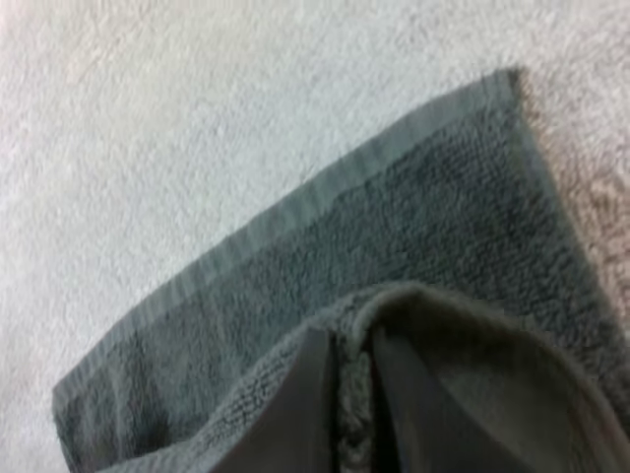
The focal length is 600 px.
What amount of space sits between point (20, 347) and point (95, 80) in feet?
0.550

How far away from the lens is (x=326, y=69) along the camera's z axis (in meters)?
0.201

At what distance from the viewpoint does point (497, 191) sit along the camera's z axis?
4.84 inches

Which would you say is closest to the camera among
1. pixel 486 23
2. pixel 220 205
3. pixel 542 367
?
pixel 542 367

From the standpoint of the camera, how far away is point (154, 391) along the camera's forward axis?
0.203m

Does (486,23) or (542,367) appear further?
(486,23)

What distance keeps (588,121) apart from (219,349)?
12.0 cm

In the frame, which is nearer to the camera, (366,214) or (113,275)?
(366,214)

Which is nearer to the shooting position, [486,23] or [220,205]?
[486,23]

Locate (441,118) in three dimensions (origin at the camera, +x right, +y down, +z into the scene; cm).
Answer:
(2.9, -3.1, 14.5)

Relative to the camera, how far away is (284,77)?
213 millimetres

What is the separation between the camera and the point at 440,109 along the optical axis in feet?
0.516

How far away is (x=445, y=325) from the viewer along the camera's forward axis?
0.375 ft

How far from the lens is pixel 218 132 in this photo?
0.779ft

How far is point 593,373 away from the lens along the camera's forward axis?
4.44 inches

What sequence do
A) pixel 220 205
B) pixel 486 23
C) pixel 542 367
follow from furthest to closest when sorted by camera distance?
1. pixel 220 205
2. pixel 486 23
3. pixel 542 367

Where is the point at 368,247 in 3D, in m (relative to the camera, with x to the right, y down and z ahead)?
(0.011, 0.001, 0.144)

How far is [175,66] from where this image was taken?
25.2cm

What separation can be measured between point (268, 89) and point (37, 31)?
0.180 meters

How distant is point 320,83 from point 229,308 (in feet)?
0.270

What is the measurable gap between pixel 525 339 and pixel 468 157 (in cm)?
3.9

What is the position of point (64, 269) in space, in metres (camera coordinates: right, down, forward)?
(-0.136, 0.013, 0.319)

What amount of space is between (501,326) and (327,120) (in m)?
0.107
